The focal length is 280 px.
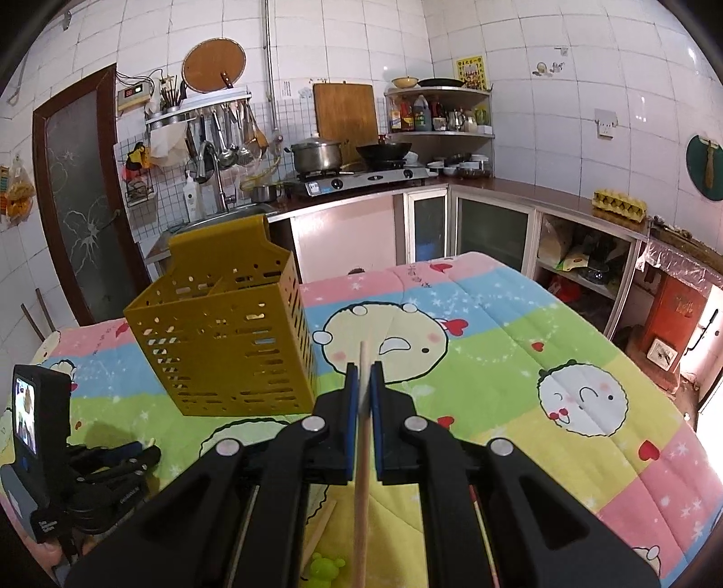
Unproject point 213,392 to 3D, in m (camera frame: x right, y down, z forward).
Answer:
(-0.136, 0.087, 0.218)

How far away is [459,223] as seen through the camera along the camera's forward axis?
1.486m

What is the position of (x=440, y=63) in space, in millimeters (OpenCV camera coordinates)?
(626, -1865, 1575)

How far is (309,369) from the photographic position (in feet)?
0.803

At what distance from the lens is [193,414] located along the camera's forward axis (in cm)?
23.1

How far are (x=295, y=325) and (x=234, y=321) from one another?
0.164ft

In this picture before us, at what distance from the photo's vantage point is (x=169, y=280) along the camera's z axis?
0.782 ft

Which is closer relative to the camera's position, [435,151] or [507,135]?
[507,135]

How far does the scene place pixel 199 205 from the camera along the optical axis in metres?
1.264

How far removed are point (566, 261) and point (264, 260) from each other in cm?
132.3

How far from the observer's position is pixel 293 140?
4.655 ft

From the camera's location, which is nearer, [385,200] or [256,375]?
[256,375]

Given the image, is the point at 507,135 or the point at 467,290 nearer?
the point at 467,290

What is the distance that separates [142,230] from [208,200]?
438 mm

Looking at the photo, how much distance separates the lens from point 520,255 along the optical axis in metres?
1.208

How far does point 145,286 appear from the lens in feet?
4.206

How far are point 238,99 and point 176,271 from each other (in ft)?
4.722

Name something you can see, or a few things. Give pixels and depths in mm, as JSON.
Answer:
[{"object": "caddy", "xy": [221, 343], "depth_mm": 195}]
